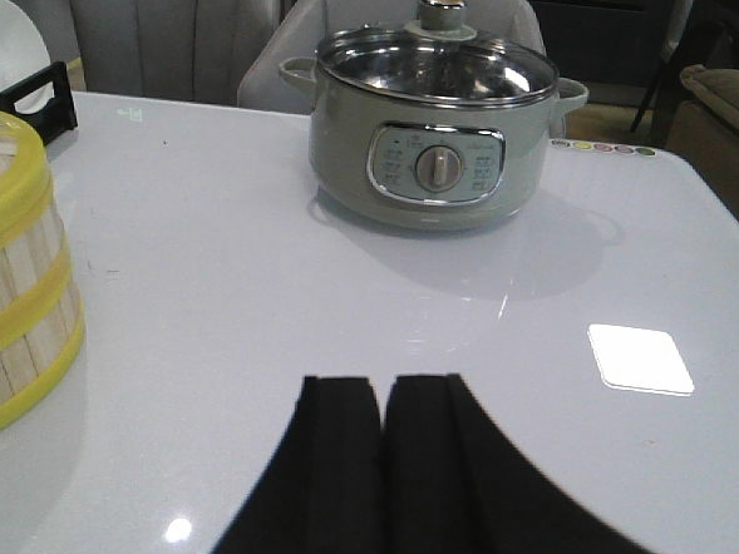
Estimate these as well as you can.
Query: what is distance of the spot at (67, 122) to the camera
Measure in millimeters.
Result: Estimated at 728 millimeters.
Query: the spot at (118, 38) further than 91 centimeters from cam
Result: Yes.
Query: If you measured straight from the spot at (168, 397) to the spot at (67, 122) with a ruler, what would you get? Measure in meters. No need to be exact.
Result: Around 0.47 meters.
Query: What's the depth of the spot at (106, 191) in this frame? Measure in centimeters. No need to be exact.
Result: The spot at (106, 191) sits about 63 centimeters away.
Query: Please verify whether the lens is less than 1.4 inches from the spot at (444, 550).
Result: No.
